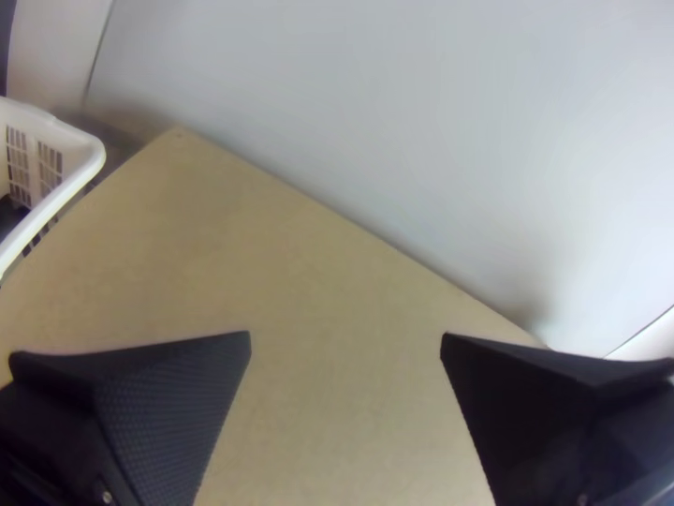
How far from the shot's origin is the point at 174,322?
0.291 metres

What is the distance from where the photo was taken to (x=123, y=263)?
0.294 m

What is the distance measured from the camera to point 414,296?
20.74 inches

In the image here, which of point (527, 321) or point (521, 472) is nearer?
point (521, 472)

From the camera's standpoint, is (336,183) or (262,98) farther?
(336,183)

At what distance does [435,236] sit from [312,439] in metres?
0.505

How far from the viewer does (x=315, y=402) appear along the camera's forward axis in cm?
31.8

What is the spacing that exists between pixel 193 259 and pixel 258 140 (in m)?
0.324

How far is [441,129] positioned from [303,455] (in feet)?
1.736

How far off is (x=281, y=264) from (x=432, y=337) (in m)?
0.261

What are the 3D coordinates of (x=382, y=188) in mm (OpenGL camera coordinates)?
(88, 125, -616)

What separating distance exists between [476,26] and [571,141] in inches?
11.19

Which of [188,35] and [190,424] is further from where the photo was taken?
[188,35]

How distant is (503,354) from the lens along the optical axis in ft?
0.224

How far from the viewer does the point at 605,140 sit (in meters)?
0.447

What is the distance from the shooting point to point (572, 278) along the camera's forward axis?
686 millimetres

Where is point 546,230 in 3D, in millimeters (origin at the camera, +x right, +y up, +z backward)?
(466, 51, -612)

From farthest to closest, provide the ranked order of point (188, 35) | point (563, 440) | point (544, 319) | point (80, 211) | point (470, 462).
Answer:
point (544, 319) → point (188, 35) → point (470, 462) → point (80, 211) → point (563, 440)

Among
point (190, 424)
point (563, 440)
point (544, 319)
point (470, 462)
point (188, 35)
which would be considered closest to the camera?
point (563, 440)

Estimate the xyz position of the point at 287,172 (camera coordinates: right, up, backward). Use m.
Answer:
(-0.097, 0.158, -0.621)

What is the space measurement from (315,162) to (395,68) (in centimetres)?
23.2

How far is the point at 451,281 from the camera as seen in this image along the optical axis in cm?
74.8

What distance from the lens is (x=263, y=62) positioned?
19.09 inches
